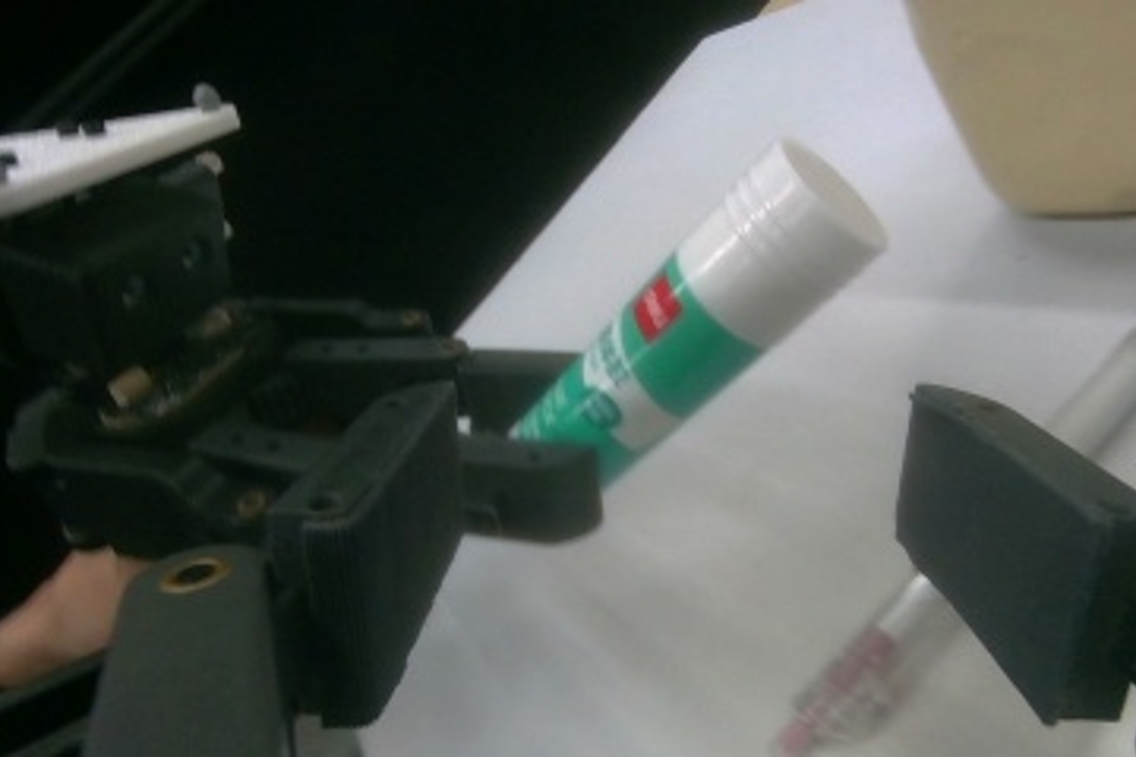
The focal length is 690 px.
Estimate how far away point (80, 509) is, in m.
0.143
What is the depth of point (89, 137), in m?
0.150
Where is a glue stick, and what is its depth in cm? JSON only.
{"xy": [793, 234], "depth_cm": 10.6}
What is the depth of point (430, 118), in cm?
116.6
